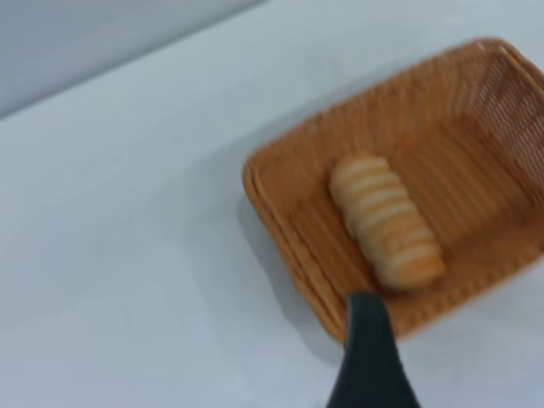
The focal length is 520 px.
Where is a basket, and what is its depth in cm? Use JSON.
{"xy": [281, 223], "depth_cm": 42.0}
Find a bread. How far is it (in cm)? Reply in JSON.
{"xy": [386, 221], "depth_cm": 46.1}
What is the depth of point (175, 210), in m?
0.519
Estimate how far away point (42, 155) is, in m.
0.541
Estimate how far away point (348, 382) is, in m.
0.089
